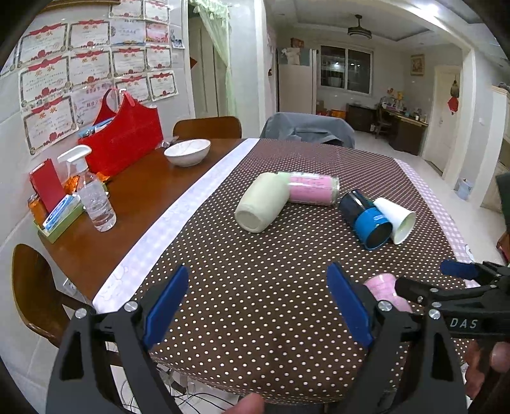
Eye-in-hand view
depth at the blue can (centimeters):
28
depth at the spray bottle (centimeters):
32
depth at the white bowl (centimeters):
58
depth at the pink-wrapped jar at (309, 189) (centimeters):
38
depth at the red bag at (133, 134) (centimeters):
69
